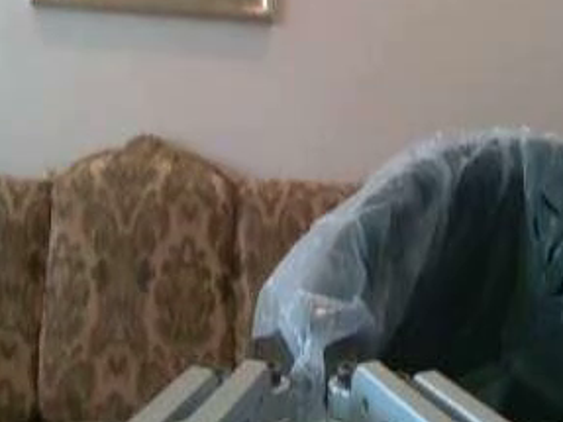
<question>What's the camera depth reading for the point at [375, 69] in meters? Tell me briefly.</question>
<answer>Maybe 2.24 m.</answer>
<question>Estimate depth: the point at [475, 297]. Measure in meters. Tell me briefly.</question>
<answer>About 0.25 m from the camera.</answer>
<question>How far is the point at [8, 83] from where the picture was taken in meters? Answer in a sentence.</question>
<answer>It's 2.04 m away.</answer>
